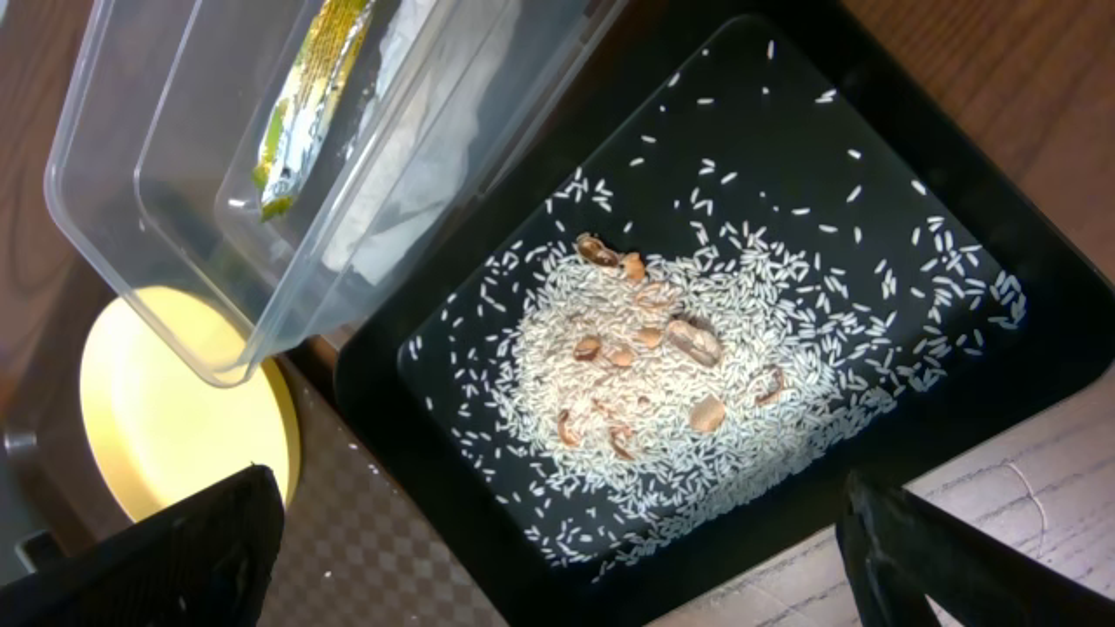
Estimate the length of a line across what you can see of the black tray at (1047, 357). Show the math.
True span ~ 28.2 cm
Edge pixels: (478, 579), (950, 125)
Span in the image = sqrt((950 - 478)**2 + (579 - 125)**2) = 655 px
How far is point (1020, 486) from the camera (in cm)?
22.1
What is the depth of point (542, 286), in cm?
27.5
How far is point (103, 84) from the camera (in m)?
0.23
